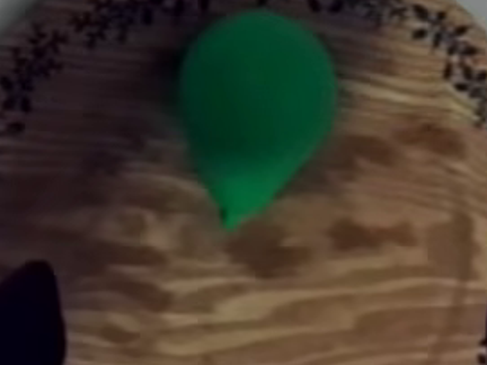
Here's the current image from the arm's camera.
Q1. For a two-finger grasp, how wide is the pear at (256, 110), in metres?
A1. 0.062

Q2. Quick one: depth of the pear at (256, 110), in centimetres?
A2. 25.1

